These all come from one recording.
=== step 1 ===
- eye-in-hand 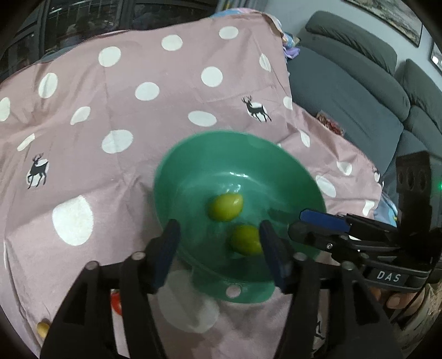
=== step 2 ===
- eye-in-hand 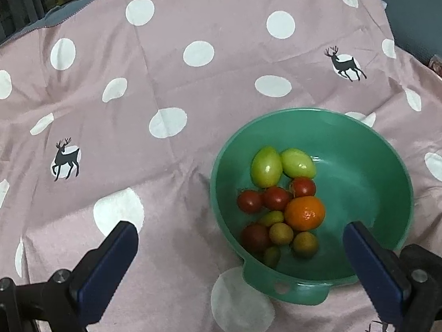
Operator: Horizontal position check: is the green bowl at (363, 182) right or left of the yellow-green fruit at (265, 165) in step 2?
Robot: right
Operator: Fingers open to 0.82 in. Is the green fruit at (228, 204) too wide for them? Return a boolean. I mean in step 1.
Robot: true
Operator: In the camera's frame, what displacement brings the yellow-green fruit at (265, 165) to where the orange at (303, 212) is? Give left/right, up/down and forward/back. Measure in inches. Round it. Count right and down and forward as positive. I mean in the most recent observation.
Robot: 1, 2, -2
